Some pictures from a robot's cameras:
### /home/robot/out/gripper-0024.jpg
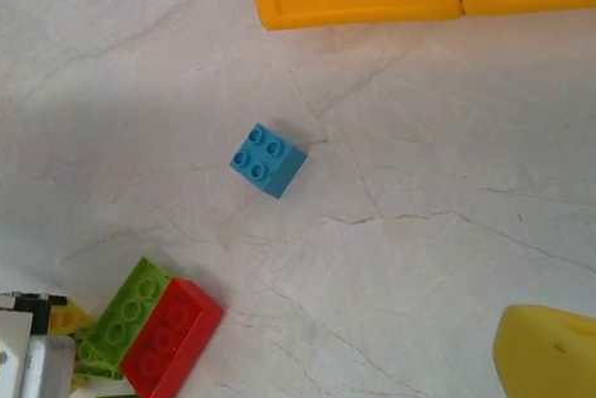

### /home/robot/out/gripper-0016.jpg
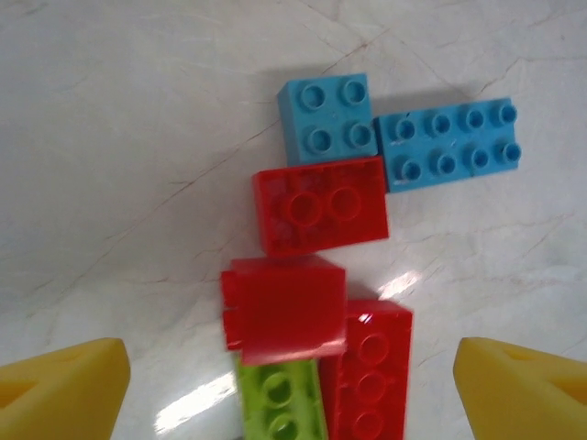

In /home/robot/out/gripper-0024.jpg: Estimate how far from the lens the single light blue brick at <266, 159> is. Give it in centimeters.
The single light blue brick at <266, 159> sits about 29.3 centimetres away.

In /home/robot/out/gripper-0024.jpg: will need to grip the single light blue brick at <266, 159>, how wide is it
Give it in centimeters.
The single light blue brick at <266, 159>: about 3.6 centimetres.

